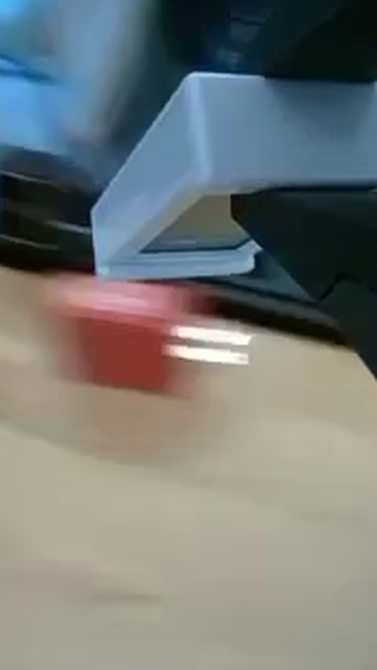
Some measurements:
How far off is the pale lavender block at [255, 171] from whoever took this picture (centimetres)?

8.8

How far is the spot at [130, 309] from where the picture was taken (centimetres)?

29.6

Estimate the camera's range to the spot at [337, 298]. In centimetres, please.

7.2

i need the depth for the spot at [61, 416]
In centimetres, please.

31.3

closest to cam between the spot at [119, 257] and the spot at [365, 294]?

spot at [365, 294]

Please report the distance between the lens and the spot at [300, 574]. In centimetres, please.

27.0

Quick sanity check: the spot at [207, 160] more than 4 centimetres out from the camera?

yes

